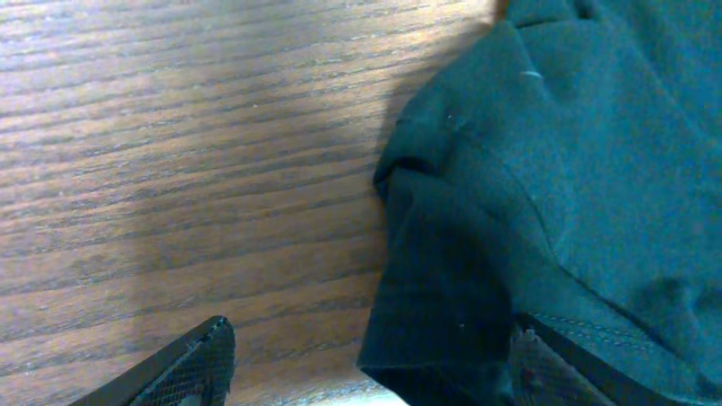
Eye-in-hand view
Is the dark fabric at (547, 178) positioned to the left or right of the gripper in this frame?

Right

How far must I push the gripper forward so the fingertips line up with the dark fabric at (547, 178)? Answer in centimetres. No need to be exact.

Around 3cm

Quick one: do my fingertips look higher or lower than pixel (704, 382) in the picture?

Higher

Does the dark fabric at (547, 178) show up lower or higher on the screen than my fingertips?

Higher

